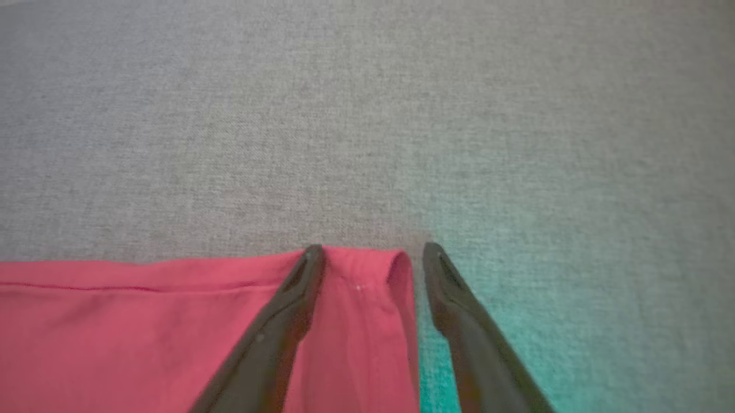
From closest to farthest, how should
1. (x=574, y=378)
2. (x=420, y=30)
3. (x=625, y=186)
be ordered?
(x=574, y=378) → (x=625, y=186) → (x=420, y=30)

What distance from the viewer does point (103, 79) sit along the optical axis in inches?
5.36

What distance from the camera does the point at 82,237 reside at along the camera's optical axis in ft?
0.350

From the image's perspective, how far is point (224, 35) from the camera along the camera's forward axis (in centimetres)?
14.2

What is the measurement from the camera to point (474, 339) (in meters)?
0.067

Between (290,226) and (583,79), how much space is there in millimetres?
139

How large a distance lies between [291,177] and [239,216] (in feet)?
0.080

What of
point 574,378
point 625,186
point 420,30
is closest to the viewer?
point 574,378

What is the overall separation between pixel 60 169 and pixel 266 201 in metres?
0.096

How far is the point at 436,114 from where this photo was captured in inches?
4.68

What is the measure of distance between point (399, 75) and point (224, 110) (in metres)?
0.076

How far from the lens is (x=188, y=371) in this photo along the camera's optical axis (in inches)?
3.43

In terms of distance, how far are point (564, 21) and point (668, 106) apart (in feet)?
0.200

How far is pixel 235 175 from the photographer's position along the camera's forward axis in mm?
112

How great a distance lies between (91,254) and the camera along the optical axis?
104 millimetres

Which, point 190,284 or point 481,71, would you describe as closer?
point 190,284

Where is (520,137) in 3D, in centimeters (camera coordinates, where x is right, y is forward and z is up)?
(6.1, 11.4, 2.7)

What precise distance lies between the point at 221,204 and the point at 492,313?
106 millimetres

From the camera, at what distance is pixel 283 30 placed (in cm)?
14.1

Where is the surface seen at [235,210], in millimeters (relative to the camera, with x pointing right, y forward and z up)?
(-50, 107, -2)

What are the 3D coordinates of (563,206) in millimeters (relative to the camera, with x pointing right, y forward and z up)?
(73, 104, 0)

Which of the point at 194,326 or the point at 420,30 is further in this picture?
the point at 420,30

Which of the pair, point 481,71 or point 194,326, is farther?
point 481,71
